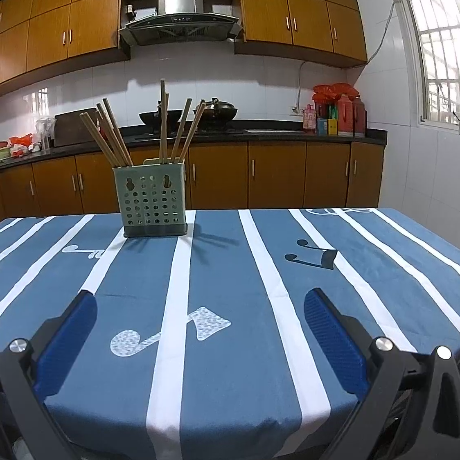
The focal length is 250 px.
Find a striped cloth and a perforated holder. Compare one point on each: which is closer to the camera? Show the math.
Striped cloth: pixel (201, 363), depth ≈ 22.3 cm
Perforated holder: pixel (151, 189), depth ≈ 46.6 cm
Comparison: 22.3 < 46.6
Closer: striped cloth
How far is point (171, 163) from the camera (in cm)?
45.2
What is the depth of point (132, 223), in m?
0.496
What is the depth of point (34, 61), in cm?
137.3
